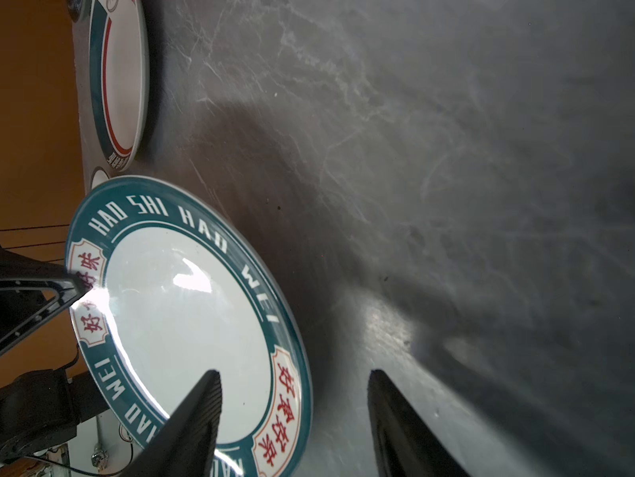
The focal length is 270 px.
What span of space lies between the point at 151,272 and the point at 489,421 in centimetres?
17.4

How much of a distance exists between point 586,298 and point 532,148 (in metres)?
0.040

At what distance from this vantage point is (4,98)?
1.296ft

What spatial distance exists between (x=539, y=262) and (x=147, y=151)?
313 mm

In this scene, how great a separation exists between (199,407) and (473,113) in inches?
4.56

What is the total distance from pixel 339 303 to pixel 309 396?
0.127 ft

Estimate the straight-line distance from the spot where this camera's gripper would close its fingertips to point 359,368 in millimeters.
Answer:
43

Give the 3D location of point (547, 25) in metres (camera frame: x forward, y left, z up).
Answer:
(0.075, -0.060, 0.052)

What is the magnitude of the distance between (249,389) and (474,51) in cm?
16.9

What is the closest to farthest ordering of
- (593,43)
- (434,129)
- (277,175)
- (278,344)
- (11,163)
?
(593,43) → (434,129) → (278,344) → (277,175) → (11,163)

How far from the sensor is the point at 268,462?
0.138 m

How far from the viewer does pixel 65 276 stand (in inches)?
6.32

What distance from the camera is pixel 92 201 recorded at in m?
0.136

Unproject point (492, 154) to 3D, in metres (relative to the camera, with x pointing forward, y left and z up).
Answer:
(0.086, -0.052, 0.024)

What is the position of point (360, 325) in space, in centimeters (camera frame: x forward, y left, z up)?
(12.3, -1.9, -3.6)

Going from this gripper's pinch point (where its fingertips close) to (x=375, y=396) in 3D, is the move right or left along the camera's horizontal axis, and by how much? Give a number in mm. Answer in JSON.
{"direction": "right", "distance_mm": 28}

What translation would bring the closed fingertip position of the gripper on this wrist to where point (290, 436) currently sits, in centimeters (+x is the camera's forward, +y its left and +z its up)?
(3.0, 0.3, -3.8)

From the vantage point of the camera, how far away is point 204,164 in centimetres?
19.0

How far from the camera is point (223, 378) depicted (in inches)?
6.21

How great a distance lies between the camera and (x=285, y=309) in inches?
4.20

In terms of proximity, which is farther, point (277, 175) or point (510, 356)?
point (277, 175)

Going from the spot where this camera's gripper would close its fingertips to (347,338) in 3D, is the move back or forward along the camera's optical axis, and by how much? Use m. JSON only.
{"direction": "forward", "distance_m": 0.033}

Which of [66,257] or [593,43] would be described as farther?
[66,257]

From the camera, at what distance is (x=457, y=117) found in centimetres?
9.0

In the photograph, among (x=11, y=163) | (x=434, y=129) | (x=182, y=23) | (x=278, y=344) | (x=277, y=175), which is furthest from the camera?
(x=11, y=163)

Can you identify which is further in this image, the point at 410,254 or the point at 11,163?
the point at 11,163

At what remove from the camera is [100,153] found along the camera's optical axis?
0.376 metres
